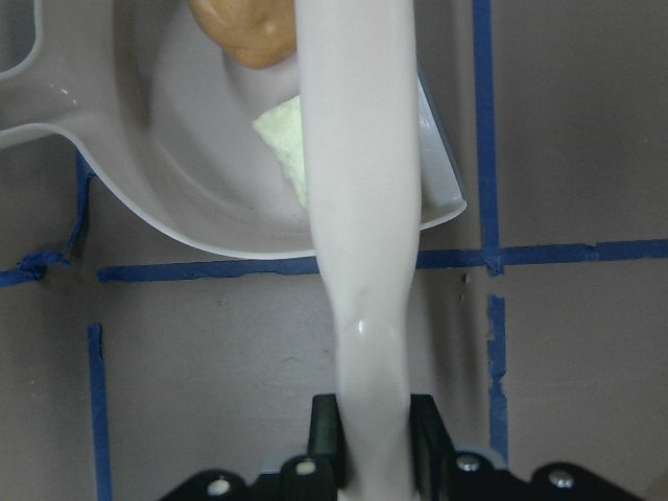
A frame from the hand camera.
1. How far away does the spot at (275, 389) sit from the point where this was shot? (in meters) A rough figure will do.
0.28 metres
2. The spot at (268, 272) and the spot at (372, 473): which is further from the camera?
the spot at (268, 272)
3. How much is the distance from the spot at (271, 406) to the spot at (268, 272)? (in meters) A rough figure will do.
0.08 metres
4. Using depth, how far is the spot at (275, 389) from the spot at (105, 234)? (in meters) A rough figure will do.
0.14 metres
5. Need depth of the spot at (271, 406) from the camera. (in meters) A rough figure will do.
0.29 metres
